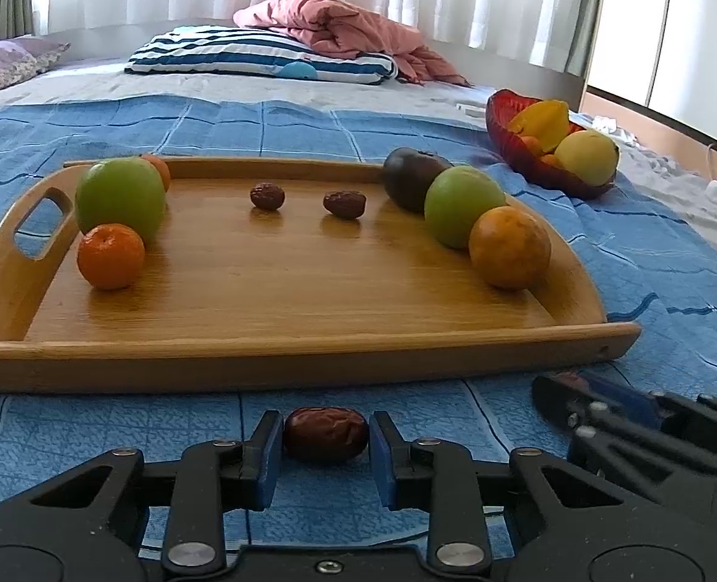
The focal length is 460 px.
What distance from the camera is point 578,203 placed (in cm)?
51.3

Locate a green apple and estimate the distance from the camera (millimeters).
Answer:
(121, 198), 231 millimeters

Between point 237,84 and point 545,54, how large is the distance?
1404 mm

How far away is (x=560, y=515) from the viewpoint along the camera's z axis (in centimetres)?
6.6

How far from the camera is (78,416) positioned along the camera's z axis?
0.508 ft

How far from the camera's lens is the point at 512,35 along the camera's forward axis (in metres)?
1.59

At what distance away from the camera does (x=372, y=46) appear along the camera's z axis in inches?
43.46

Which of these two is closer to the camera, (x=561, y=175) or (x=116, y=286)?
(x=116, y=286)

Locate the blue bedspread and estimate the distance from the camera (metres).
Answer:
(24, 452), 0.133 metres

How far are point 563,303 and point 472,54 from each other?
1.69 metres

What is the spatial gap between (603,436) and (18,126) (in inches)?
26.61

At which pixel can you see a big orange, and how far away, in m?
[509, 247], 0.262 m

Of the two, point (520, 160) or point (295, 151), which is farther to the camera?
point (520, 160)

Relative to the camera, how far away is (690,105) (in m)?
1.06

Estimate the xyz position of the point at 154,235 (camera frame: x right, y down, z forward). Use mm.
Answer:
(-123, -35, 258)

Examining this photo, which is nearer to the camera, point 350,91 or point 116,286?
point 116,286

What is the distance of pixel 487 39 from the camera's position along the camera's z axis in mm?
1591

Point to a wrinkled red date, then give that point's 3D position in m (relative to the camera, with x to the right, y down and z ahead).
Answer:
(326, 434), at (-0.010, 0.049, 0.151)

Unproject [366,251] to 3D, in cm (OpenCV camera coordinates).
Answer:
(0.5, -2.6, 29.9)

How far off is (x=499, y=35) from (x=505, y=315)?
176.1 cm

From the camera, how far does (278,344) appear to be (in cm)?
18.0
